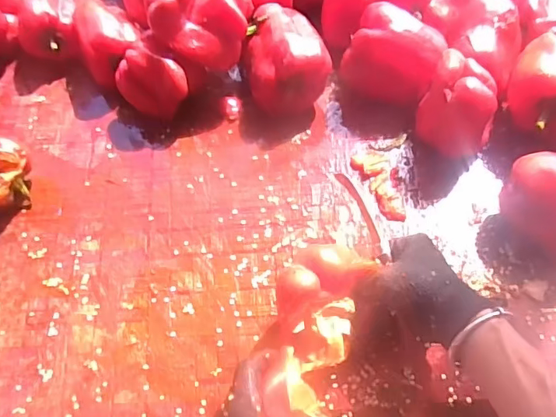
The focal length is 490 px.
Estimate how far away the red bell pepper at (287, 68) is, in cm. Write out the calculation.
Opposite edges: (286, 7), (286, 118)
Physical size ≈ 13.0 cm
Size in pixels = 118 - 7 = 111 px
Distance from the camera = focal length × physical size / size in pixels = 490 × 13.0 / 111 = 57.4 cm
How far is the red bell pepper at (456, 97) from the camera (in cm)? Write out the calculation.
Opposite edges: (481, 65), (438, 152)
Physical size ≈ 10.3 cm
Size in pixels = √((481 - 438)² + (152 - 65)²) = 97 px
Distance from the camera = focal length × physical size / size in pixels = 490 × 10.3 / 97 = 52.0 cm
